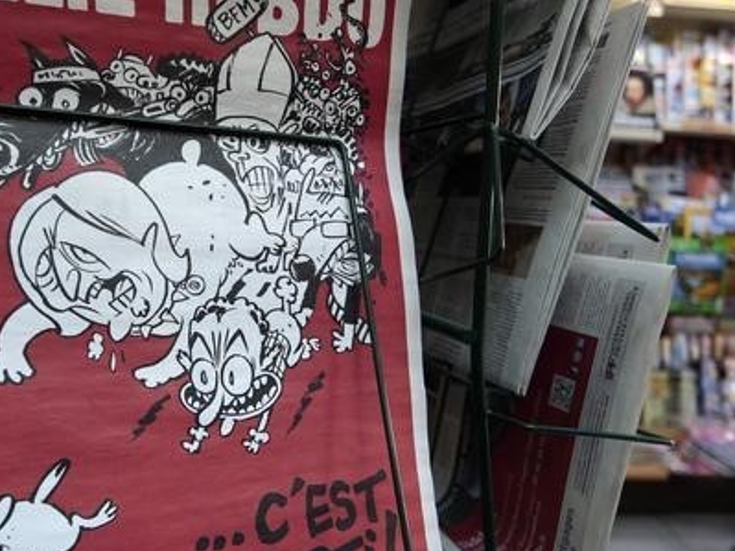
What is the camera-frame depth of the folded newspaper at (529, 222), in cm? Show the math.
Edges: (634, 2), (514, 393)
Actual size across the line of sight ~ 26.5 cm
Size in pixels = sqrt((634 - 514)**2 + (393 - 2)**2) = 409 px
Focal length ~ 710 px
Depth = focal length * actual size / size in pixels = 710 * 26.5 / 409 = 46.0 cm
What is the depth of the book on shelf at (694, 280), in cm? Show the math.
Edges: (698, 236), (698, 315)
Actual size across the line of sight ~ 24.8 cm
Size in pixels = 315 - 236 = 79 px
Depth = focal length * actual size / size in pixels = 710 * 24.8 / 79 = 222.9 cm
